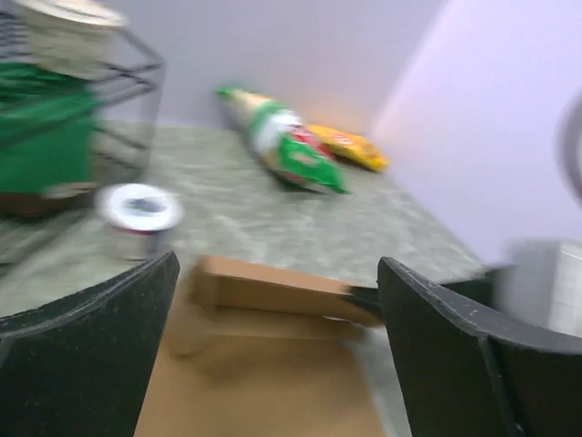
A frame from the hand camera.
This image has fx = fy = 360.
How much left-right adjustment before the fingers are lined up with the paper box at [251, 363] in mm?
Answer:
33mm to the left, approximately.
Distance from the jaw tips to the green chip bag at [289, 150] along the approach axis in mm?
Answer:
359mm ahead.
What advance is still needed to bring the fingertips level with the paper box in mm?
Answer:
Something like 33mm.
